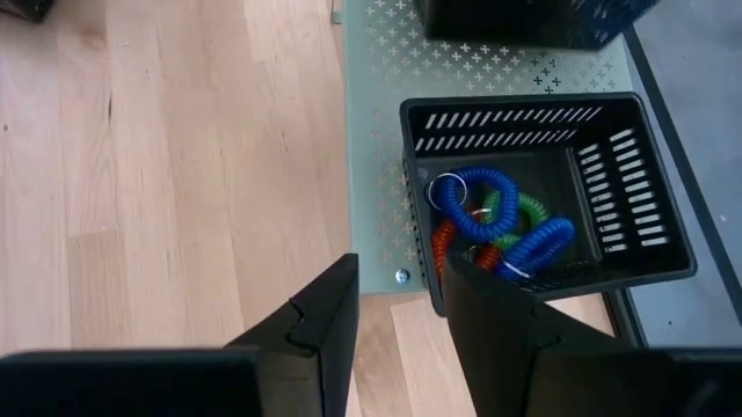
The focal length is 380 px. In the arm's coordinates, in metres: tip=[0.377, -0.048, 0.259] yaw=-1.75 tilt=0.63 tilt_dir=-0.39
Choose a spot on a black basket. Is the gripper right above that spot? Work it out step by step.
Black basket: at (570, 144)
Spot straight below the gripper: (337, 296)
Offset right in the image ≈ 0.151 m
Offset up in the image ≈ 0.102 m
Image right, in the arm's axes = (cos(yaw), sin(yaw)) = (cos(-1.75), sin(-1.75)) = (-0.178, -0.984)
Image up, in the arm's axes = (-sin(yaw), cos(yaw)) = (0.984, -0.178)
Move = offset right · image right + offset up · image up = 0.151 · (-0.178, -0.984) + 0.102 · (0.984, -0.178) = (0.073, -0.167) m
Target = tip + move = (0.377, -0.048) + (0.073, -0.167) = (0.450, -0.215) m
Length of the move = √(0.073² + (-0.167)²) = 0.182 m
Lined up (within 0.02 m)? 0.182 ≥ 0.02, so no
